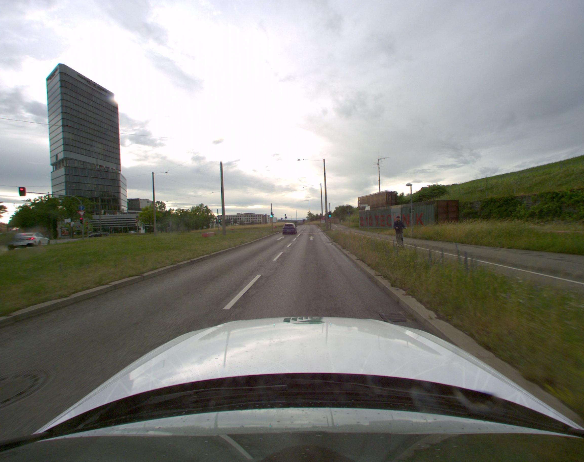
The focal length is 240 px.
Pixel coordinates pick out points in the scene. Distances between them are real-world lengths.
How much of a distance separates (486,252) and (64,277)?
14.7 meters

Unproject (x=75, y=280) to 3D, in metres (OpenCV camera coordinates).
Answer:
(-5.36, 1.19, 6.30)

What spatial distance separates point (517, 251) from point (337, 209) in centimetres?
6067

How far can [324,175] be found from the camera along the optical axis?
40.8 meters

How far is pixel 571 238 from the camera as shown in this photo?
9.93 metres

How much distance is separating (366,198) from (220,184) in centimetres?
2277

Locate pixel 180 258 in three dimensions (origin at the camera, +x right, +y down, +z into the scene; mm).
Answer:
(-4447, 1096, 10040)

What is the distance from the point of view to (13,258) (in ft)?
32.1

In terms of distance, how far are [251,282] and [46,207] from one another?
90.1 m

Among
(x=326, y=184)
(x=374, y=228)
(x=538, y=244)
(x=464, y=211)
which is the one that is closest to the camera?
(x=538, y=244)

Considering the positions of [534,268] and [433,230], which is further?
[433,230]

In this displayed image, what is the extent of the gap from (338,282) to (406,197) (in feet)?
116

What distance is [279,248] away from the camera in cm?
1479

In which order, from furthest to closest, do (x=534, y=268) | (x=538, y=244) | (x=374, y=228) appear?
(x=374, y=228), (x=538, y=244), (x=534, y=268)

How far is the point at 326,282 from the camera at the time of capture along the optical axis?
6360mm

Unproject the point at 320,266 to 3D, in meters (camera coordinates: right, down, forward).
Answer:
(1.04, 1.23, 8.62)

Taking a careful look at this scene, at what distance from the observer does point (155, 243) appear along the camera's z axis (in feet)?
56.5

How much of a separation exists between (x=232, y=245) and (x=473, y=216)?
953 inches

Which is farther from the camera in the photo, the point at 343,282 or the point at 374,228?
the point at 374,228

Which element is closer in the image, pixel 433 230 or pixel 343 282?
pixel 343 282

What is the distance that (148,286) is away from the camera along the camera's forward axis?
20.3 ft

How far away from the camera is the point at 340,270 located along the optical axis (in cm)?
788

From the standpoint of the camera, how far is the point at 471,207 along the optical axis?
25.0 m
